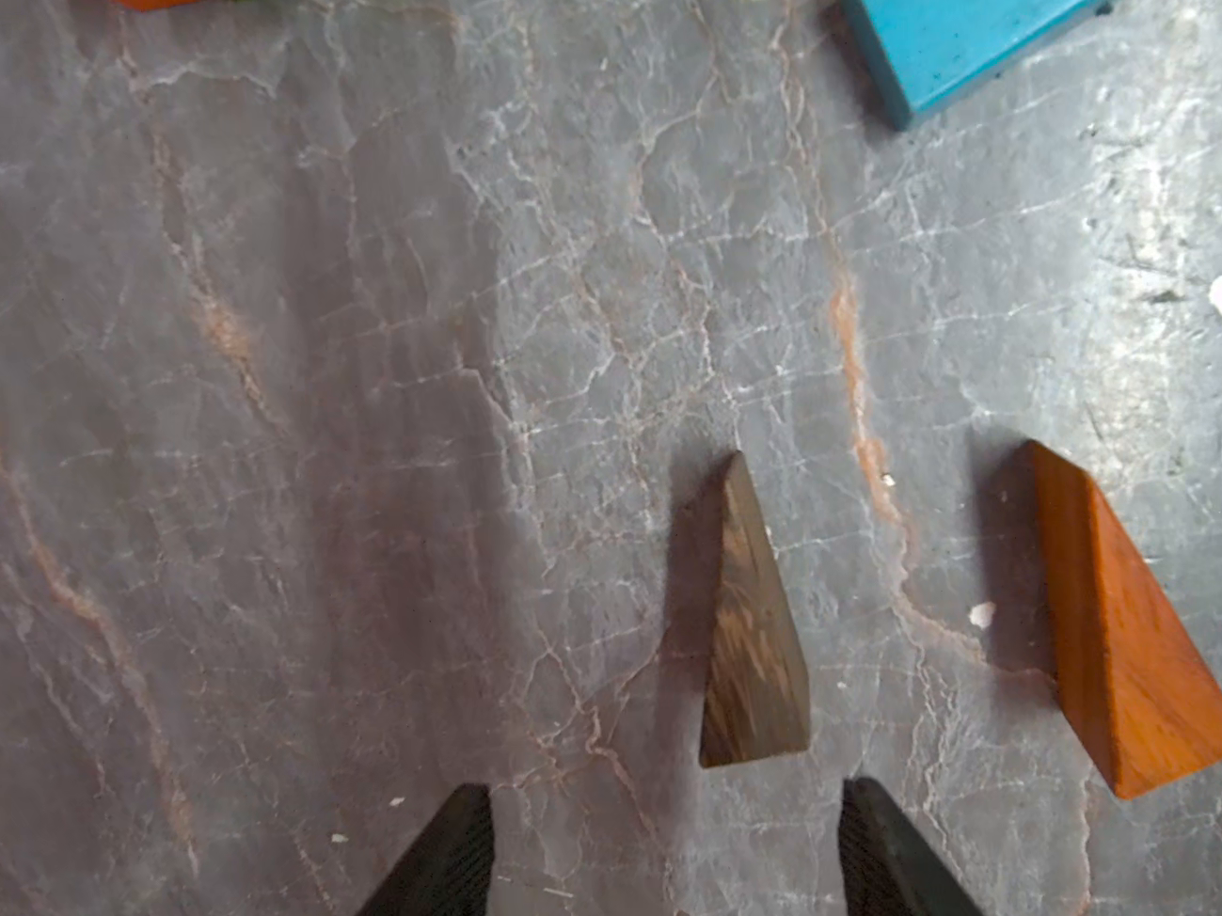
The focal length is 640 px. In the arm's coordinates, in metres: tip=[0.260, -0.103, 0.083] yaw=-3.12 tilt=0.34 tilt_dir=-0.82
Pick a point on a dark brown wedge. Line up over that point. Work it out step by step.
Dark brown wedge: at (747, 639)
Going straight down, the gripper lands at: (712, 657)
Gap right in the picture ≈ 0.007 m
Gap up in the picture ≈ 0.005 m
Picture right, in the arm's axes = (cos(yaw), sin(yaw)) = (cos(-3.12), sin(-3.12)) = (-1.000, -0.022)
Picture up, in the arm's axes = (-sin(yaw), cos(yaw)) = (0.022, -1.000)
Move = gap right × picture right + gap up × picture up = 0.007 × (-1.000, -0.022) + 0.005 × (0.022, -1.000) = (-0.007, -0.005) m
Goal = tip + move = (0.260, -0.103) + (-0.007, -0.005) = (0.253, -0.108) m
Length of the move = √((-0.007)² + (-0.005)²) = 0.009 m
Lined up to begin with (within 0.02 m)? 0.009 < 0.02, so yes
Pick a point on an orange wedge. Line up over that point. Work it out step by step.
Orange wedge: at (1128, 648)
Going straight down, the gripper lands at: (712, 657)
Gap right in the picture ≈ 0.078 m
Gap up in the picture ≈ 0.010 m
Picture right, in the arm's axes = (cos(yaw), sin(yaw)) = (cos(-3.12), sin(-3.12)) = (-1.000, -0.022)
Picture up, in the arm's axes = (-sin(yaw), cos(yaw)) = (0.022, -1.000)
Move = gap right × picture right + gap up × picture up = 0.078 × (-1.000, -0.022) + 0.010 × (0.022, -1.000) = (-0.078, -0.012) m
Goal = tip + move = (0.260, -0.103) + (-0.078, -0.012) = (0.182, -0.115) m
Length of the move = √((-0.078)² + (-0.012)²) = 0.079 m
Lined up to begin with (within 0.02 m)? 0.079 ≥ 0.02, so no
